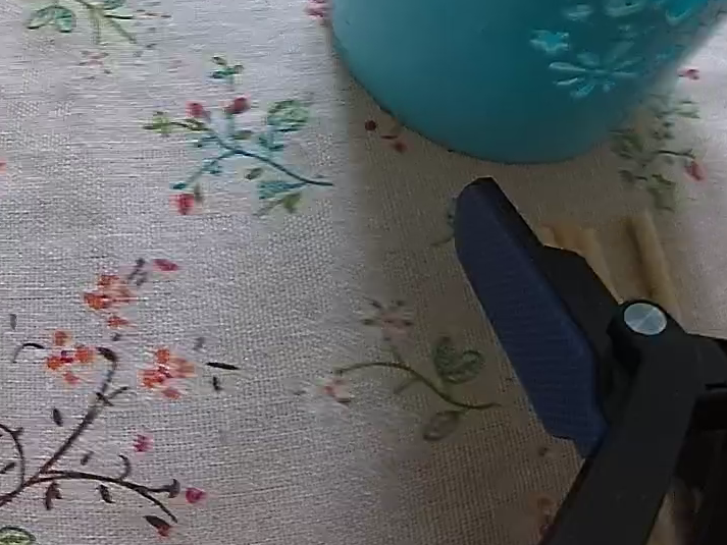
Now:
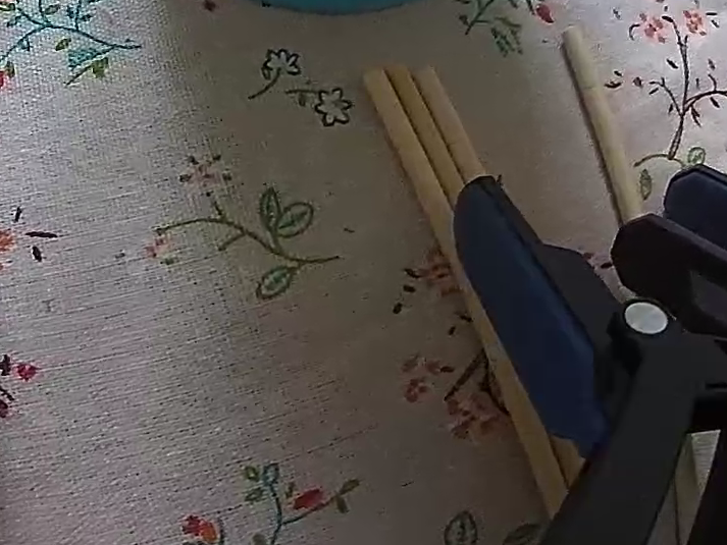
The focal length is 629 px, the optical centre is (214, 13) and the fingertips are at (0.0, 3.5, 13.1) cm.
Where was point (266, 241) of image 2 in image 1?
[437, 387]
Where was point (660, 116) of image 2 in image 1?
out of view
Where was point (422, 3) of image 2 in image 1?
[591, 157]
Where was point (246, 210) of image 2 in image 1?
[422, 356]
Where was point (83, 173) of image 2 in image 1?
[266, 308]
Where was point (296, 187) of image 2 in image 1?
[468, 336]
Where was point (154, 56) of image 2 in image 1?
[344, 195]
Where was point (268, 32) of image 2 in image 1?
[453, 179]
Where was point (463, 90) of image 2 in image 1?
[620, 246]
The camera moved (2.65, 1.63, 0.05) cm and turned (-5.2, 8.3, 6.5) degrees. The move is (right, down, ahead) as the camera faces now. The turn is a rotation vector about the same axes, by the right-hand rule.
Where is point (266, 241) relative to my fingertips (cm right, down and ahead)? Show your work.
Match in image 1: (437, 387)
Lens distortion: too large to triangulate
Depth ≈ 11.7 cm
Right of the camera ≈ 1.0 cm
Down from the camera ≈ 4.5 cm
Offset = (right, down, depth) - fingertips = (1.0, 4.5, 11.7) - (0.0, 3.5, 13.1) = (1.0, 1.0, -1.4) cm
Would closing now pinch that exact spot? yes
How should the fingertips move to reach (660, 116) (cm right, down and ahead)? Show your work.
Match in image 1: out of view, so can't triangulate
Depth ≈ 13.3 cm
Right of the camera ≈ 11.7 cm
Down from the camera ≈ 2.7 cm
Offset = (right, down, depth) - fingertips = (11.7, 2.7, 13.3) - (0.0, 3.5, 13.1) = (11.7, -0.8, 0.2) cm
Would closing now pinch that exact spot? no
